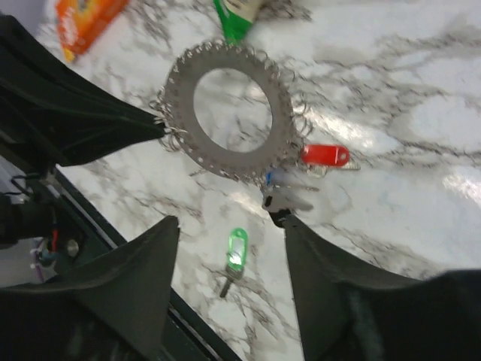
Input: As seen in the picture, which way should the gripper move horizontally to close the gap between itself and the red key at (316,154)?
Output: right
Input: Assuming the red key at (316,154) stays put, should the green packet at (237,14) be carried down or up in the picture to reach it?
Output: down
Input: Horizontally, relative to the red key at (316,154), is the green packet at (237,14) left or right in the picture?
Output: left
